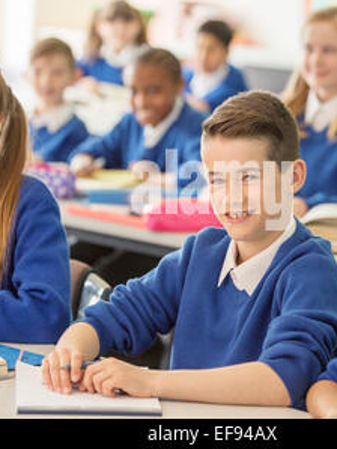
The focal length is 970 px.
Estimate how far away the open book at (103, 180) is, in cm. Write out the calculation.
Edges: (75, 185), (139, 180)
Actual span: about 22.6 cm
Apparent span = sqrt((139 - 75)^2 + (185 - 180)^2) = 64 px
Distance from the camera = focal length * actual span / apparent span = 970 * 22.6 / 64 = 342.5 cm
